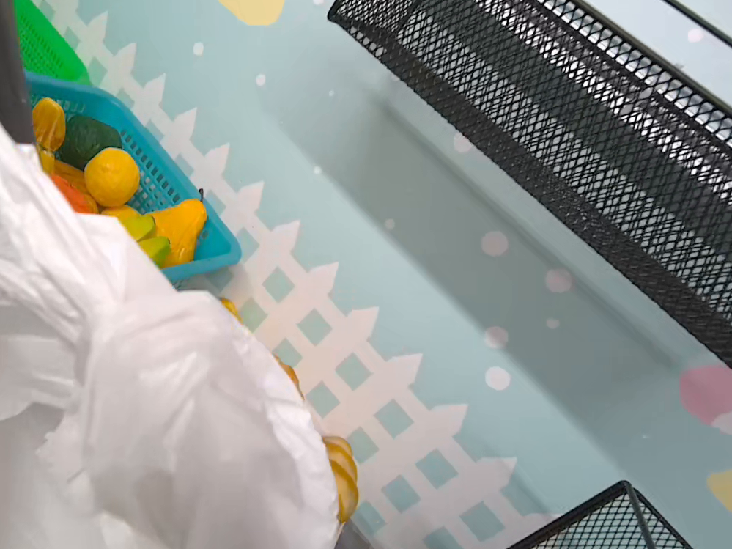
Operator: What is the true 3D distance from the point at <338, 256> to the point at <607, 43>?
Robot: 30.3 cm
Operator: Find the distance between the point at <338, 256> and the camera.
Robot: 54.1 cm
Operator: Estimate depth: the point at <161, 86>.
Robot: 55.4 cm
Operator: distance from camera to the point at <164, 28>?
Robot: 54.0 cm
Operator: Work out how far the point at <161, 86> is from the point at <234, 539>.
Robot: 58.8 cm
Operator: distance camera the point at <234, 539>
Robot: 7.6 cm
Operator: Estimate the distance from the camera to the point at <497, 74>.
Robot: 32.0 cm
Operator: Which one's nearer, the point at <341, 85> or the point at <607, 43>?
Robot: the point at <607, 43>
